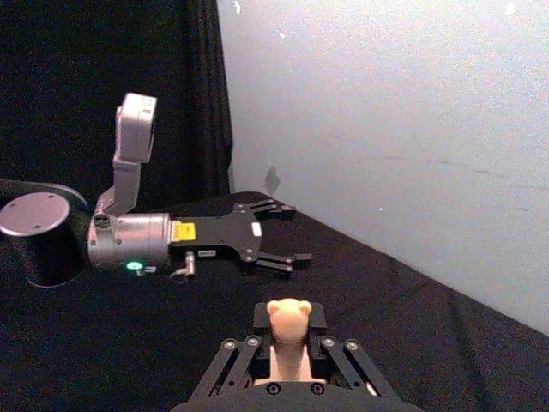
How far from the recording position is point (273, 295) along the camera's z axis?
48.0 centimetres

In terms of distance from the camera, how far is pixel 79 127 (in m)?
0.833

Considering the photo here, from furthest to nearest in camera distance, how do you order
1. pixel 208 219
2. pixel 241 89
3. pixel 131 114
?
pixel 241 89, pixel 208 219, pixel 131 114

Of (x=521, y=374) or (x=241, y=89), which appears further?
(x=241, y=89)

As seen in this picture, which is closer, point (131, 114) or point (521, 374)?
point (131, 114)

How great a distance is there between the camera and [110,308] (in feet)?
1.484

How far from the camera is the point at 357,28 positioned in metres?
0.542

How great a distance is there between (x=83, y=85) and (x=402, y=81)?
2.393ft

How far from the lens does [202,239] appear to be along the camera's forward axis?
35.2 centimetres

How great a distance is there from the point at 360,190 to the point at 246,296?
28.4 cm

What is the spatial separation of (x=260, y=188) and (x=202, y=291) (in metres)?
0.453

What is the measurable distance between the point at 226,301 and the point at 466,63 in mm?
440

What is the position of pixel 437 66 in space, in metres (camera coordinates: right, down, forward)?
(0.221, -0.187, 0.448)

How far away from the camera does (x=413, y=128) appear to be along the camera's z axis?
19.61 inches

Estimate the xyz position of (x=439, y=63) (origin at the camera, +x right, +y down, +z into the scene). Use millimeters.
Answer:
(223, -189, 446)

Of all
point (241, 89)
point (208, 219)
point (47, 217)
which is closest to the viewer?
point (47, 217)

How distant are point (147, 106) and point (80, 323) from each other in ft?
1.036

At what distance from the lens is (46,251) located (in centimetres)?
30.7

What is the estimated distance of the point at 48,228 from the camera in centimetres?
29.9

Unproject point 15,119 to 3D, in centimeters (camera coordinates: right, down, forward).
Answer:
(-58.5, -19.7, 76.4)

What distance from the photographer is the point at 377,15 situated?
0.506 meters

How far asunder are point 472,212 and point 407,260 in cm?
13.9

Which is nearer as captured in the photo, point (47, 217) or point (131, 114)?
point (131, 114)
